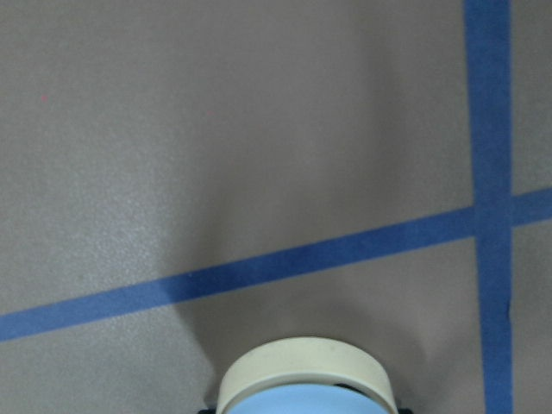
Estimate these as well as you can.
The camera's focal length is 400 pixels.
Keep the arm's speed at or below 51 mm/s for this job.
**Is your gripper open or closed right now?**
I can't tell, because my gripper's fingers aren't clearly in view.

**Which one's nearer, the spot at (304, 380) or pixel (351, 45)?**
Pixel (351, 45)

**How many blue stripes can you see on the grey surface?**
Two blue stripes

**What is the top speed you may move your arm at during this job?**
I may move my arm at up to 51 mm/s.

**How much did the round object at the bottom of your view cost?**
I can't tell its price

